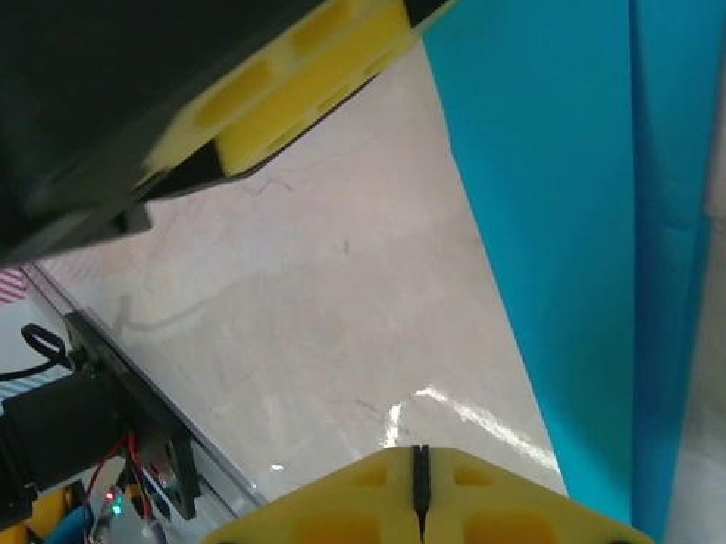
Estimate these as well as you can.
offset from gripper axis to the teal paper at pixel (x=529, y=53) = 1.8 cm right and 6.1 cm up
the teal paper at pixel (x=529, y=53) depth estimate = 9.8 cm
